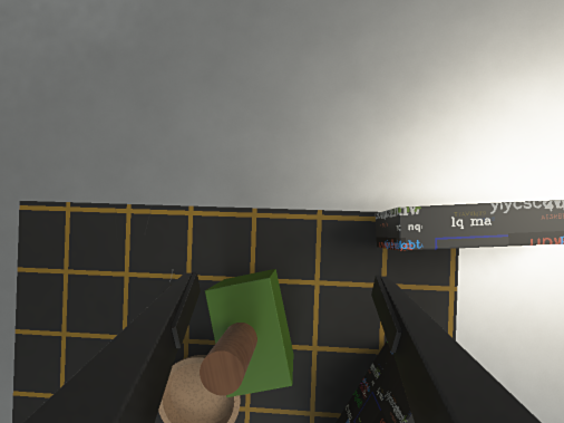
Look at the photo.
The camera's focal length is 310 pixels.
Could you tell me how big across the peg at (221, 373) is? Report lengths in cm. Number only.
2.3
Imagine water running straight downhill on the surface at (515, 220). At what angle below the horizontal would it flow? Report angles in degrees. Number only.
0
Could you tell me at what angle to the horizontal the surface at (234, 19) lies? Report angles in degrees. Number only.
0
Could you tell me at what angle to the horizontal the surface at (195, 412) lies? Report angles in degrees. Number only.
0
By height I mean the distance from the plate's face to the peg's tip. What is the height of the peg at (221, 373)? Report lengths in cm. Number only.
5.4
